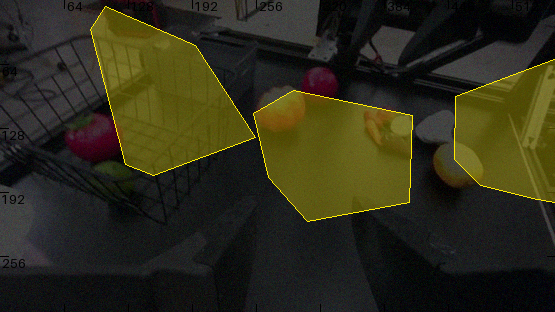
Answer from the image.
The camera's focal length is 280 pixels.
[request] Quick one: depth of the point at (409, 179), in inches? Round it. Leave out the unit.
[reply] 17
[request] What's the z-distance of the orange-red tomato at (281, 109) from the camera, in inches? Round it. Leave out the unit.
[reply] 18
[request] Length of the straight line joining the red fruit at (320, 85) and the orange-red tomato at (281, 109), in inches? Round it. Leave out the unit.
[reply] 5
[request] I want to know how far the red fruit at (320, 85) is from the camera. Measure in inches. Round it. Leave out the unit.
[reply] 21
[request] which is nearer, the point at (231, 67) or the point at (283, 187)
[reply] point at (283, 187)
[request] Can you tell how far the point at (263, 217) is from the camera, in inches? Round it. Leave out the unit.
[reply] 15
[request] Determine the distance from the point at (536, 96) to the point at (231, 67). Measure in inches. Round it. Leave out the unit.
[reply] 23
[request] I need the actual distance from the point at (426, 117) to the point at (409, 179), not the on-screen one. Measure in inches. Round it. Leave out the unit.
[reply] 7
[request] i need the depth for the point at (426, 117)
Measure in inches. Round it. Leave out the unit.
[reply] 22
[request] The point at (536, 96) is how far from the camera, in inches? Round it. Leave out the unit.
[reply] 20
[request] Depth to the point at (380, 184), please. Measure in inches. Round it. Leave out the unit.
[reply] 17
